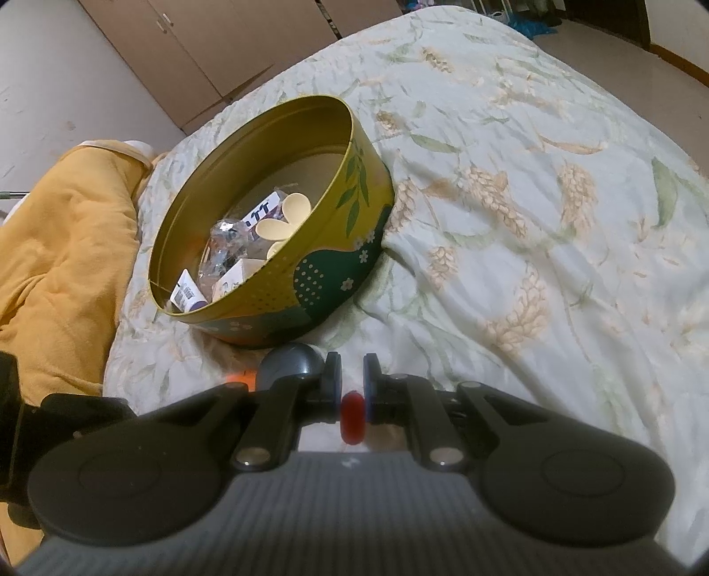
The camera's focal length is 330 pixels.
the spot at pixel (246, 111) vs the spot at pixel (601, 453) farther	The spot at pixel (246, 111)
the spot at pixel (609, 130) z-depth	20.3cm
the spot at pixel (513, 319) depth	17.7cm
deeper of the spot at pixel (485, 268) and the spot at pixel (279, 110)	The spot at pixel (279, 110)
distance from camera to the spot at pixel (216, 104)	182.9cm
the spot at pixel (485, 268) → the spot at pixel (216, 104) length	222.2cm
